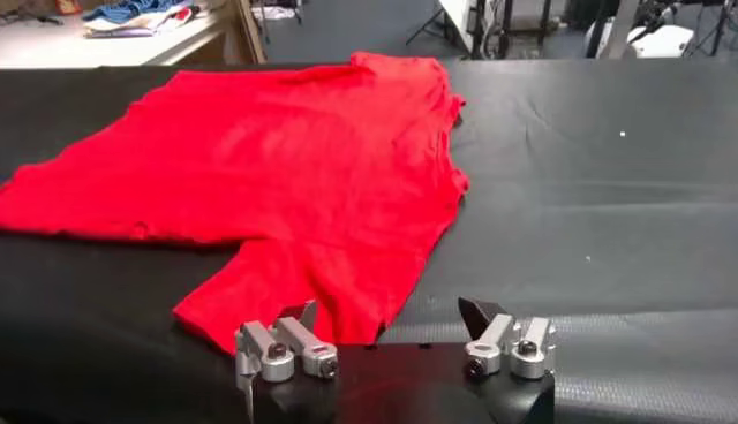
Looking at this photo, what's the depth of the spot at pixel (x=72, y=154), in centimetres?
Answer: 48.5
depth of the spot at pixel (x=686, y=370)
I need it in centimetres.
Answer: 22.9
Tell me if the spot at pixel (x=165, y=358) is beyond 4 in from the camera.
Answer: yes
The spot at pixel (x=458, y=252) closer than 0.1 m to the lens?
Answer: no
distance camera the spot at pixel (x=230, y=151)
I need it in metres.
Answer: 0.471
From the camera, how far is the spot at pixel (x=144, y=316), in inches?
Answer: 11.4
